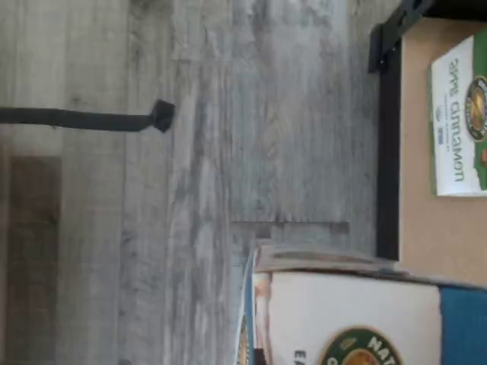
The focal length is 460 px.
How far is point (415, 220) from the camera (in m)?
0.43
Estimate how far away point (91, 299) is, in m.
0.49
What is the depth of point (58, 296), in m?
0.49
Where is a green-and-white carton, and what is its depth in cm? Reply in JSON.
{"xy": [459, 72], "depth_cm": 38.1}
